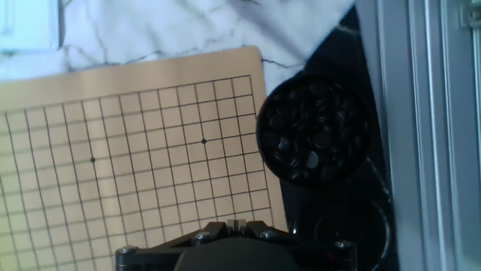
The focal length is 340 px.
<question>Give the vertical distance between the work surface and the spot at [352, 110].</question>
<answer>It's 0.041 metres up.</answer>
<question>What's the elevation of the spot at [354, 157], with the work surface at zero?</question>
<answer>It's 0.045 metres up.</answer>
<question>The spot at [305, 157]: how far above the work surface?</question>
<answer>Its height is 0.037 metres.</answer>
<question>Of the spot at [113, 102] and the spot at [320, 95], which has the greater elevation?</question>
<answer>It's the spot at [320, 95].</answer>
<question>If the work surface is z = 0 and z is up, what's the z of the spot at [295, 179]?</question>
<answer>Its height is 0.041 metres.</answer>
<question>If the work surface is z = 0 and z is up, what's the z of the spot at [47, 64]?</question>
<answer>It's 0.000 metres up.</answer>
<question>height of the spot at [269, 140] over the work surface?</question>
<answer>It's 0.036 metres up.</answer>
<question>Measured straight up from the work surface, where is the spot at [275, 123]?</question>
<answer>Its height is 0.035 metres.</answer>
